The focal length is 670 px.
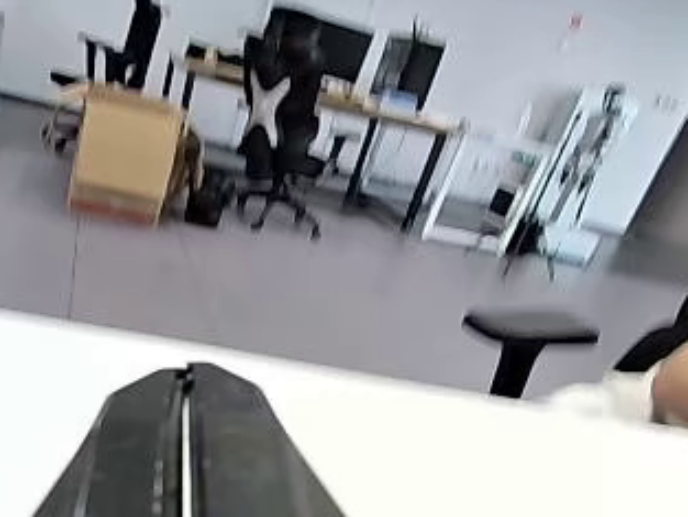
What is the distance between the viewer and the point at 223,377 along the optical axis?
8.6 centimetres

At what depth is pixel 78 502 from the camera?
0.193ft

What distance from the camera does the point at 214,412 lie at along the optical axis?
0.08 metres

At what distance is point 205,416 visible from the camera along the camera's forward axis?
75 mm

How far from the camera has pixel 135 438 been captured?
0.227 feet

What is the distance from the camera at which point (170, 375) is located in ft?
0.28

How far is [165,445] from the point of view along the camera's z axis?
7.0 cm

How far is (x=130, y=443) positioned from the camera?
0.225ft
